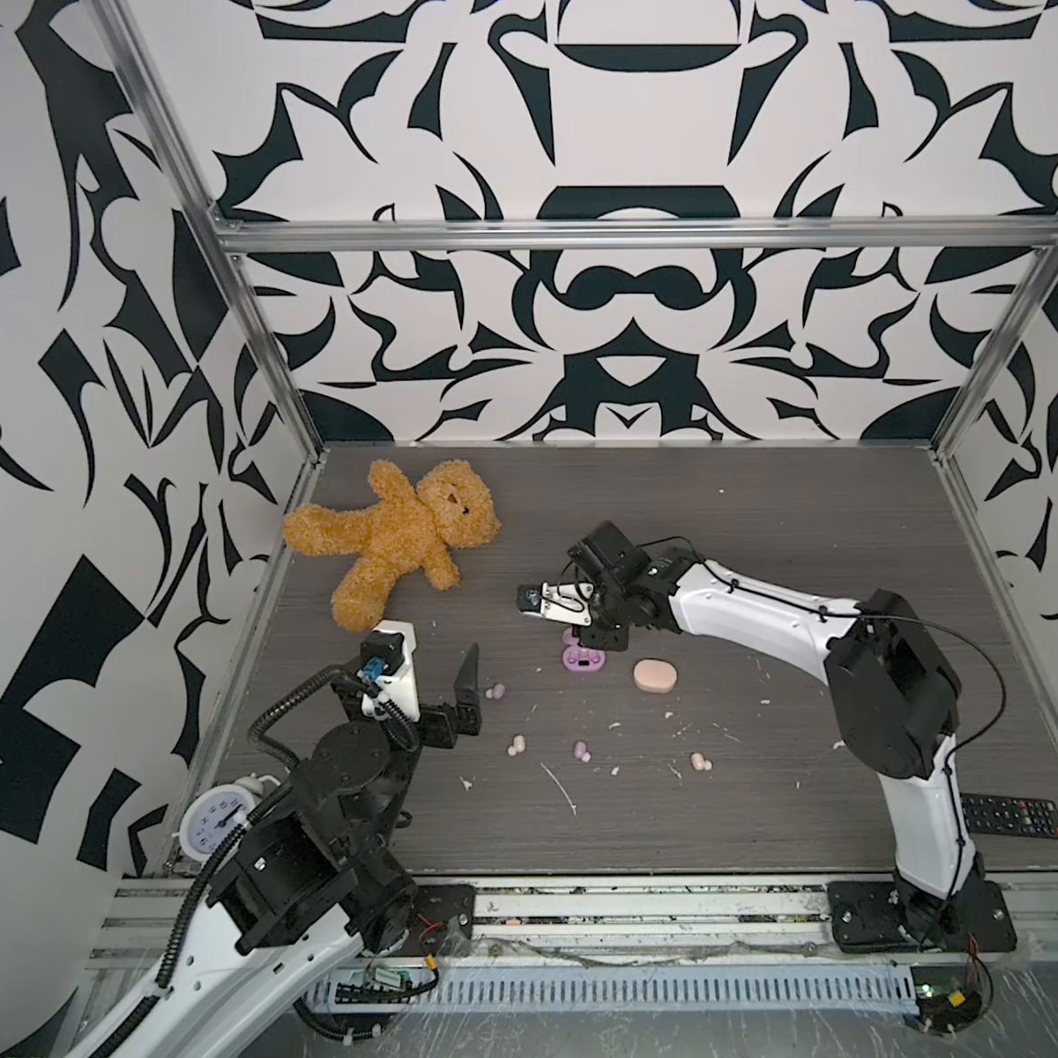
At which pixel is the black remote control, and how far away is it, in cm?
(998, 814), 82.1 cm
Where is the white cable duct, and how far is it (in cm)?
(461, 985), 71.7 cm
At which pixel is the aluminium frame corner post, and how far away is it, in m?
(990, 368), 1.128 m
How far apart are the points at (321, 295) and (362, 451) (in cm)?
30.3
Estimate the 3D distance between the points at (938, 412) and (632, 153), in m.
0.744
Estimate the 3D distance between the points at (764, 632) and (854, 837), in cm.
40.6
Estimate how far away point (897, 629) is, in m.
0.537
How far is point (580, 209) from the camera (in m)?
0.953
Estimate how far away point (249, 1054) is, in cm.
67.6
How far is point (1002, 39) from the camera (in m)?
0.769
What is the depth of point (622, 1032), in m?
0.693
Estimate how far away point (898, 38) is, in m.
0.787
